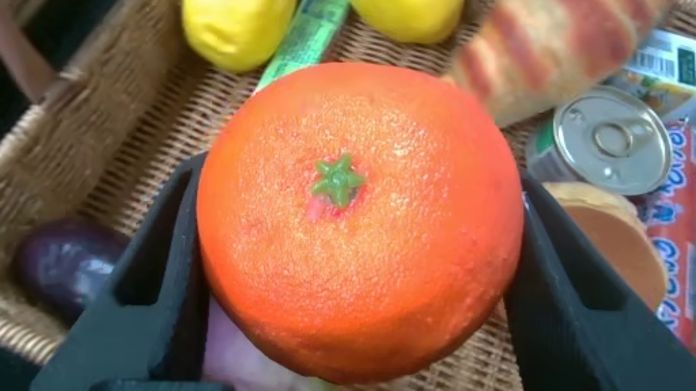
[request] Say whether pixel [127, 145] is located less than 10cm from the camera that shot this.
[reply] No.
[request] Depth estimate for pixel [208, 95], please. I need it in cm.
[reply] 26.4
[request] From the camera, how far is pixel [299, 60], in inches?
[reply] 10.1
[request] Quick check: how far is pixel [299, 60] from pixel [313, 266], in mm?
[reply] 198
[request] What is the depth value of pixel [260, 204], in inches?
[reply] 3.4
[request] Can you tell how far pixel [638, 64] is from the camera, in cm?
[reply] 25.6
